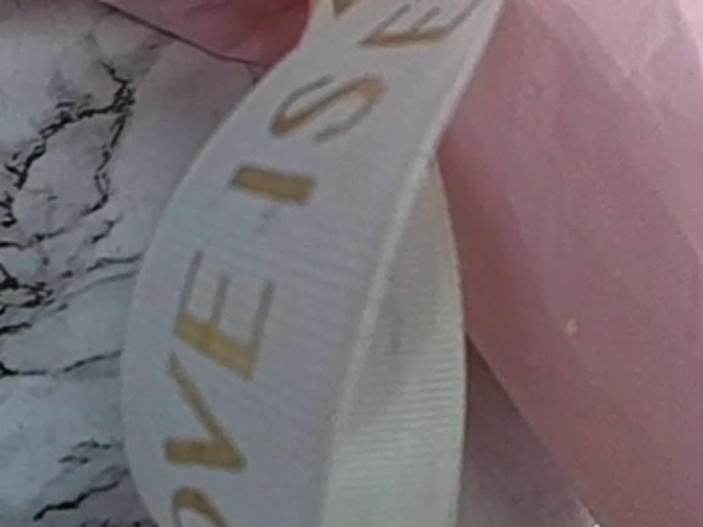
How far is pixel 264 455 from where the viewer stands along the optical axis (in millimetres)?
58

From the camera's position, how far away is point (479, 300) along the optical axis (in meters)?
0.08

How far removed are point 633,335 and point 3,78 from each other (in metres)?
0.10

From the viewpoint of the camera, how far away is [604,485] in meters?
0.07

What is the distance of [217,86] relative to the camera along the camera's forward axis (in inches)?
4.60

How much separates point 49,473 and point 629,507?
7.8 centimetres

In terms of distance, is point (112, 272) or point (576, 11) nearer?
point (576, 11)

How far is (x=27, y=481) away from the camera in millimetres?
88

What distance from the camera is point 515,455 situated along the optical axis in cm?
11.1

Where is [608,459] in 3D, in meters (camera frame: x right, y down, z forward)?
(0.027, 0.020, 0.067)

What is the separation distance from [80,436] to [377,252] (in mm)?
64

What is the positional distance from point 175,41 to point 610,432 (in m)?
0.10

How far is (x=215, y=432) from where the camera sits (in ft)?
0.20

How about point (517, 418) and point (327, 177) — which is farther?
point (517, 418)

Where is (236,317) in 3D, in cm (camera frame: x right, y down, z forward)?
(-1.0, 0.5, 6.0)

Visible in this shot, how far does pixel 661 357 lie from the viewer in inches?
2.24

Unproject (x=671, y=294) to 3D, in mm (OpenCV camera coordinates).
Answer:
(28, 2, 55)

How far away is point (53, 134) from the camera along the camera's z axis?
0.10m

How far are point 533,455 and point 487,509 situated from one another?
0.043ft

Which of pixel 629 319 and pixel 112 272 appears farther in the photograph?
pixel 112 272
